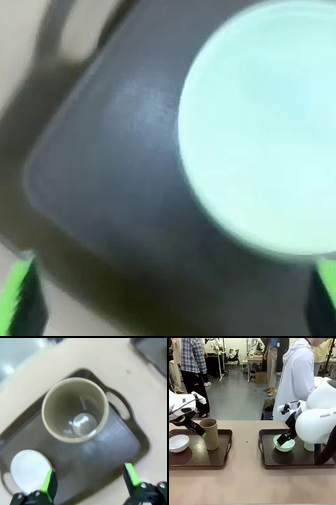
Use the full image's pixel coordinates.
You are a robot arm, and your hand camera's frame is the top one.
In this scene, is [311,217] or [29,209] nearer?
[311,217]

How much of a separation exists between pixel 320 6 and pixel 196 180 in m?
0.10

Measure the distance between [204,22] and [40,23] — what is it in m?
0.10

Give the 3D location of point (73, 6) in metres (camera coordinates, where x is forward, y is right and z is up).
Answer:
(0.243, -0.050, 0.086)

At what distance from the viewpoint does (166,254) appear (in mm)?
259

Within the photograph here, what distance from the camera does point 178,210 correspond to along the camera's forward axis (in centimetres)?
25.7

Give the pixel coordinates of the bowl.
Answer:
(306,123)

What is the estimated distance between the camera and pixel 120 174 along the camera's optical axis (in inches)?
10.15

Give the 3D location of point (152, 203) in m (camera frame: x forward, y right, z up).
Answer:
(0.258, -0.009, -0.019)

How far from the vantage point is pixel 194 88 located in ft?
0.67

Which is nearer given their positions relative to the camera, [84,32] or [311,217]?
[311,217]

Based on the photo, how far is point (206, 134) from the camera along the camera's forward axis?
0.20 metres

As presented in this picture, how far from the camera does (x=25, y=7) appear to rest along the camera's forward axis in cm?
26.2

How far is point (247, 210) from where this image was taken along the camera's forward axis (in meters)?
0.20

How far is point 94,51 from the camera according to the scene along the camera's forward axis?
254 mm

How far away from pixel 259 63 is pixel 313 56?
1.03 inches

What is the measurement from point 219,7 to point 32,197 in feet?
0.48
